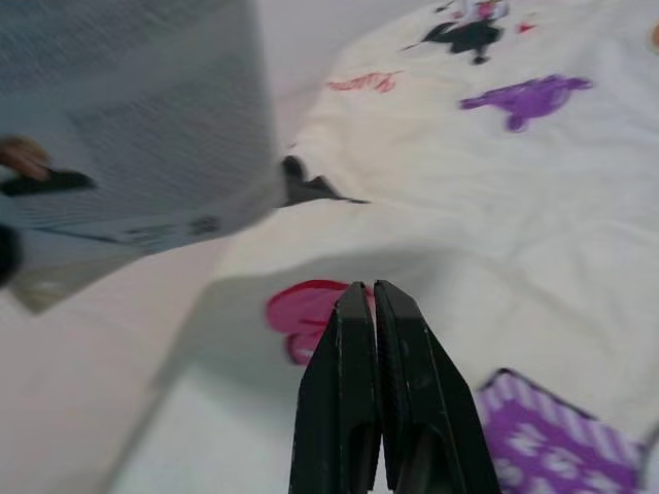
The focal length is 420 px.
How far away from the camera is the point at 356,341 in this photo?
81 millimetres

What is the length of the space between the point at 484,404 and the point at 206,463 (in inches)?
5.38

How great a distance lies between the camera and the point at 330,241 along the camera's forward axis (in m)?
0.31

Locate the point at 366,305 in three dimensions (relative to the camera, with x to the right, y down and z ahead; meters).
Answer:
(0.008, 0.014, 0.092)

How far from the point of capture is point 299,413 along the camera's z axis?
0.07 metres

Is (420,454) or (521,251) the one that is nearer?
(420,454)

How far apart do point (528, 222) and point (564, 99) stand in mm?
163

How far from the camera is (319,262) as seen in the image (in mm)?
289

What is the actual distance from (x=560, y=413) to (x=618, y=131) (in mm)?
228

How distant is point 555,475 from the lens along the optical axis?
6.05 inches

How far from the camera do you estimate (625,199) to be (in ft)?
0.81

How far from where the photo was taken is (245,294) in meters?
0.29

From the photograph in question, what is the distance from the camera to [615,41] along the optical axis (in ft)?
1.29

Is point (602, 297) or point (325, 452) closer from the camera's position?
point (325, 452)

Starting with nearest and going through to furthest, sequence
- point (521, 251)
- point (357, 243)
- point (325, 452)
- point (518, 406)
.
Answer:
point (325, 452), point (518, 406), point (521, 251), point (357, 243)

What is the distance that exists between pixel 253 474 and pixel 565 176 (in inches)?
10.41

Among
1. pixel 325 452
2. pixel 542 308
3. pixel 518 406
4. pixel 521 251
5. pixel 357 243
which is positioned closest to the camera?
pixel 325 452

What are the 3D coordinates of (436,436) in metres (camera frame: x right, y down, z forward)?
(0.017, 0.031, 0.065)

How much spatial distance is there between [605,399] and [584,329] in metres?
0.04

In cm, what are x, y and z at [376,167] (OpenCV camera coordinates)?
(4.2, -6.9, 38.5)

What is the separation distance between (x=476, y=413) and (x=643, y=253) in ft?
0.66

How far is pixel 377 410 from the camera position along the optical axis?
7.0 cm
